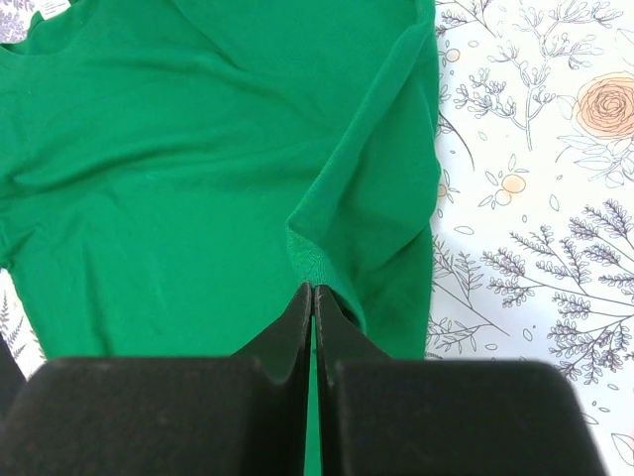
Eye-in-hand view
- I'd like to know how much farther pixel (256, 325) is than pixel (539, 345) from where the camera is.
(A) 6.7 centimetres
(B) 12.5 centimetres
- A
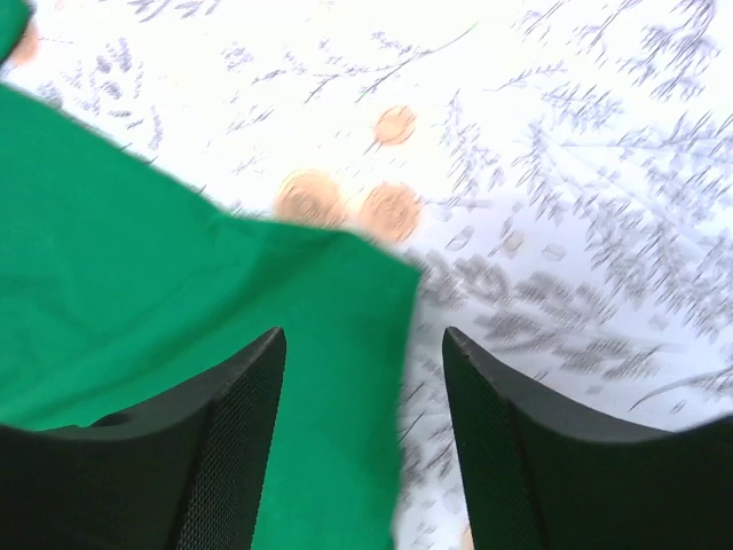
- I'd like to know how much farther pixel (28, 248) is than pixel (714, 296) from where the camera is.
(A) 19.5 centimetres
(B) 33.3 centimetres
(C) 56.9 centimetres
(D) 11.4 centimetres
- D
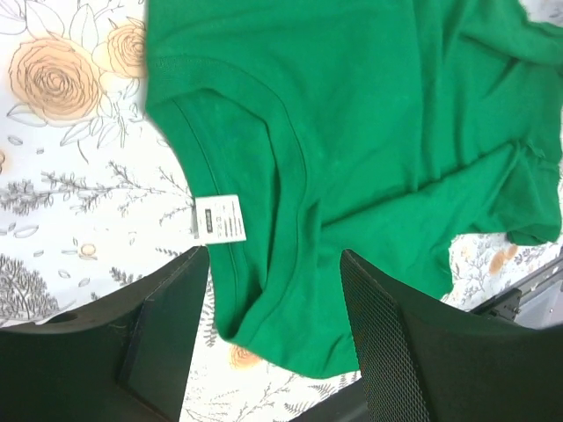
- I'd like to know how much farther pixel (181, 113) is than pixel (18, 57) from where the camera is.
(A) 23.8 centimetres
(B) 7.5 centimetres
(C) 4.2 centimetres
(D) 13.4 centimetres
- C
